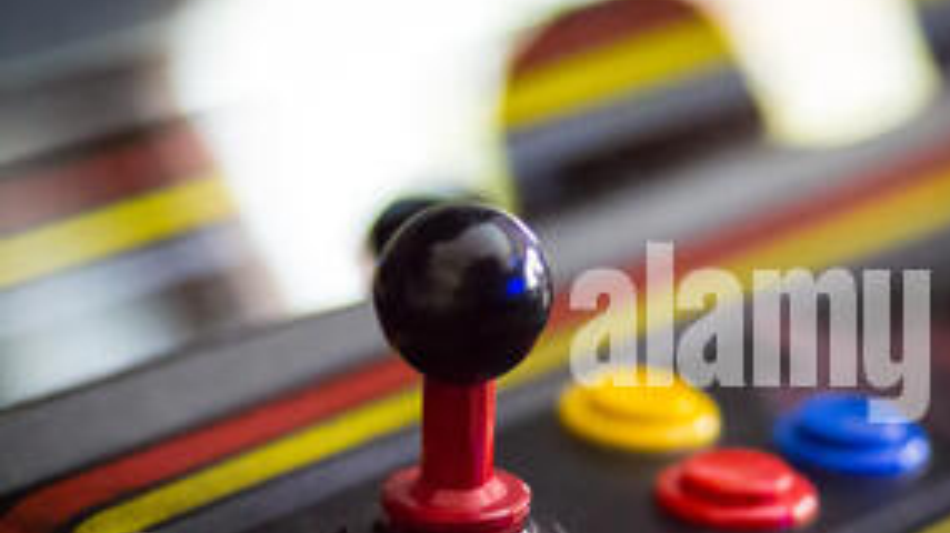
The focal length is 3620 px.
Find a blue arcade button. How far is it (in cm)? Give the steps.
Position in the image: (851, 438)
Endpoints: (778, 428), (931, 448)
Apparent size = √((931 - 778)² + (448 - 428)²) = 154 px
True size ≈ 3.3 cm
Depth = focal length · true size / apparent size = 3620 · 3.3 / 154 = 77.6 cm
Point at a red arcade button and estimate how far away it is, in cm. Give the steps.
Position in the image: (738, 491)
Endpoints: (658, 484), (815, 498)
Apparent size = √((815 - 658)² + (498 - 484)²) = 158 px
True size ≈ 3.3 cm
Depth = focal length · true size / apparent size = 3620 · 3.3 / 158 = 75.6 cm
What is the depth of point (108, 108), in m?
0.795
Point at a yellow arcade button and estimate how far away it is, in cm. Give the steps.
Position in the image: (641, 411)
Endpoints: (558, 404), (718, 418)
Apparent size = √((718 - 558)² + (418 - 404)²) = 161 px
True size ≈ 3.5 cm
Depth = focal length · true size / apparent size = 3620 · 3.5 / 161 = 78.7 cm
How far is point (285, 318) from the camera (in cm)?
81.3
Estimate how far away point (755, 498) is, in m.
0.752
